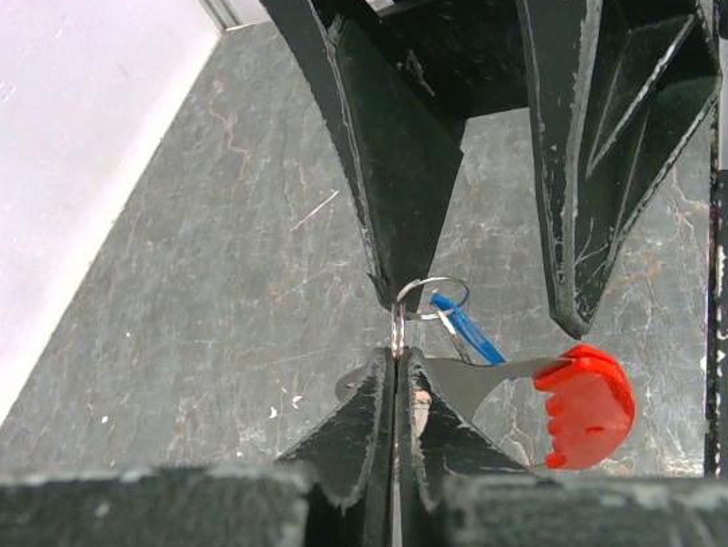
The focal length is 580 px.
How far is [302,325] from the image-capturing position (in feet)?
1.872

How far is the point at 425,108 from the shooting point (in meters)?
0.184

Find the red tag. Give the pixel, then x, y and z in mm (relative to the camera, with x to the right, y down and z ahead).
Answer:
[587, 404], at (64, 38, 162)

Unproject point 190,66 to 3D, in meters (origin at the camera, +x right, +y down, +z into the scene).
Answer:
(-0.267, -0.319, 0.925)

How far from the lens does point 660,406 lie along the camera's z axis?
399mm

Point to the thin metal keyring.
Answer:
(428, 294)

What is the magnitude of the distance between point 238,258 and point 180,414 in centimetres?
18.0

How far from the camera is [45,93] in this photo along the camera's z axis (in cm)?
73.9

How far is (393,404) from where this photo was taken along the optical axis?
0.107 metres

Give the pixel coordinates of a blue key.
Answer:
(468, 334)

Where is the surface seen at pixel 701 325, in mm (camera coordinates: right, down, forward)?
(252, 39, 415)

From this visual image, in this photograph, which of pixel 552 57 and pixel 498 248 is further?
pixel 498 248

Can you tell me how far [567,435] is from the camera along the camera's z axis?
17.4 cm

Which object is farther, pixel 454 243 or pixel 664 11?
pixel 454 243

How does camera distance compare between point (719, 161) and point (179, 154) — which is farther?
point (179, 154)

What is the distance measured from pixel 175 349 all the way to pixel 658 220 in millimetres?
486

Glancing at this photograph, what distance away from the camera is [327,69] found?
0.162m

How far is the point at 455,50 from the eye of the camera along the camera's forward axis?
0.589 feet

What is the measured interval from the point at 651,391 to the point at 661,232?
14.0 centimetres

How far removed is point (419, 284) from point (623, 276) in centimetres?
34.3
